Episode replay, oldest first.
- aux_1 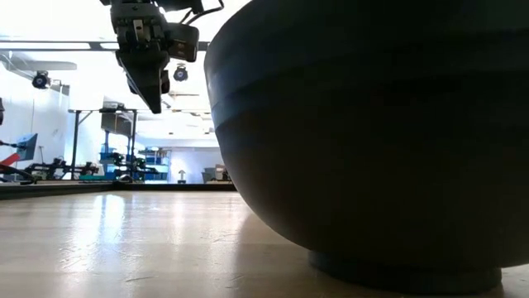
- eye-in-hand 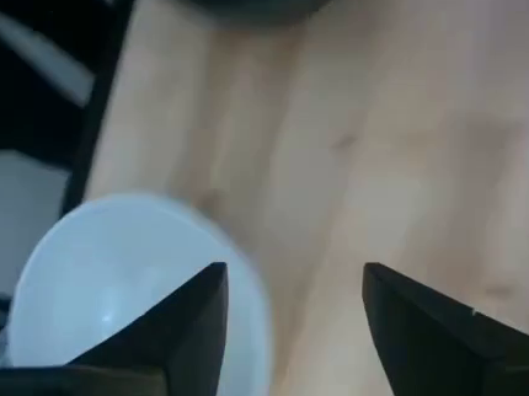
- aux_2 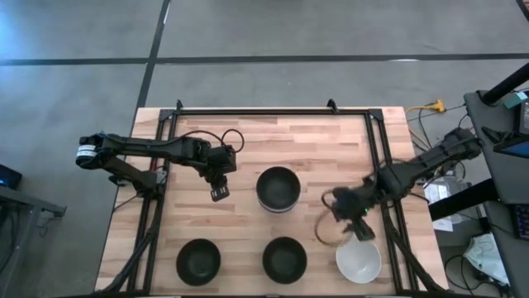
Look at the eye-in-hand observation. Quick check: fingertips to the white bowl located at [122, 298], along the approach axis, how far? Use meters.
approximately 0.143 meters
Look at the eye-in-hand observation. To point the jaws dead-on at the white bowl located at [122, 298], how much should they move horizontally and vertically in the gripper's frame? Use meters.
left: 0.112 meters, then down: 0.099 meters
